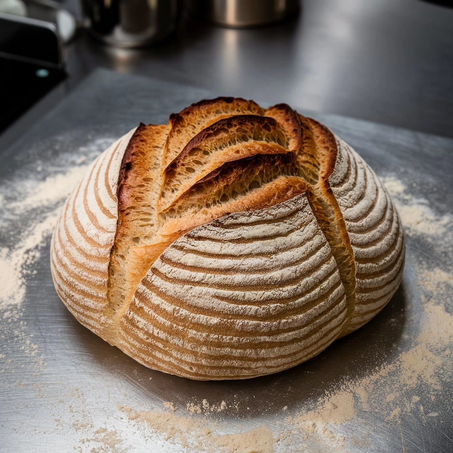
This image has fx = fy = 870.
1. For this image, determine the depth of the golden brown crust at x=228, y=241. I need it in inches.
I'd say 21.8 in.
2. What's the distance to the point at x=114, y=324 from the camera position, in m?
Around 0.573 m.
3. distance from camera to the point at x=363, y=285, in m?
0.586 m from the camera.
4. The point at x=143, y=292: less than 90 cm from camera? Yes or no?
yes
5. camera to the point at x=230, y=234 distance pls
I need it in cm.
That's 55.4 cm.
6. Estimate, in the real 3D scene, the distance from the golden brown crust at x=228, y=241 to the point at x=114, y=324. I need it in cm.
Around 9.5 cm, point to point.
